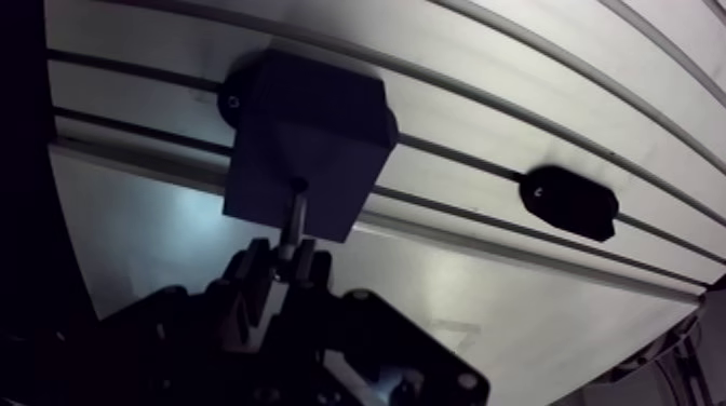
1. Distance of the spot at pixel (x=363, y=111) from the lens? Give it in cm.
~21.3cm.
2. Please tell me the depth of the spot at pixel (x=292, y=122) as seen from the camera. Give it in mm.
~188mm.
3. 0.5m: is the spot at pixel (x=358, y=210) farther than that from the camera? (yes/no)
No.
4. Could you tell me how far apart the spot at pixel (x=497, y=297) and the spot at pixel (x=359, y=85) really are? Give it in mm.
~272mm.
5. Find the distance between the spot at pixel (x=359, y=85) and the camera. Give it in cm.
~23.0cm.
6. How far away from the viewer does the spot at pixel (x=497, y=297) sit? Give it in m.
~0.401m.
